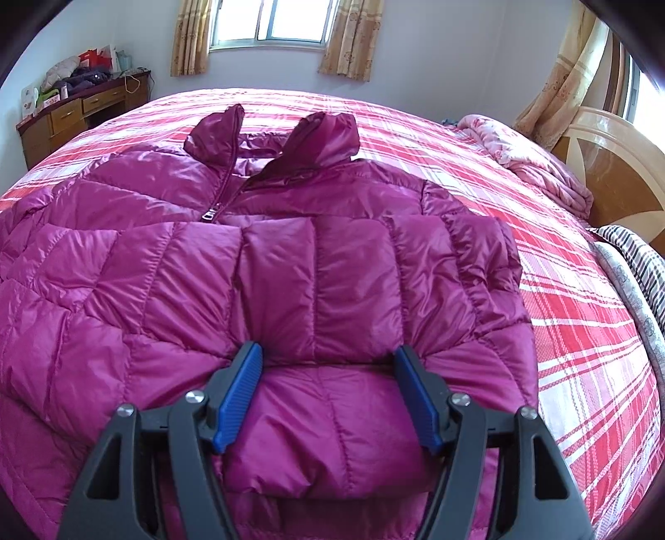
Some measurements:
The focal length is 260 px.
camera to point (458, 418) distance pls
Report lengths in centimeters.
6.4 cm

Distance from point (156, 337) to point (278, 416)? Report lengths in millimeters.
63 mm

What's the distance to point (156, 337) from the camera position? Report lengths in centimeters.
9.4 cm

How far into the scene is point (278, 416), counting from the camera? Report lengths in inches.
3.4 in

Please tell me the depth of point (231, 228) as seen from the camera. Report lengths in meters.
0.135 m

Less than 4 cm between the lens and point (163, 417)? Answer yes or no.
no

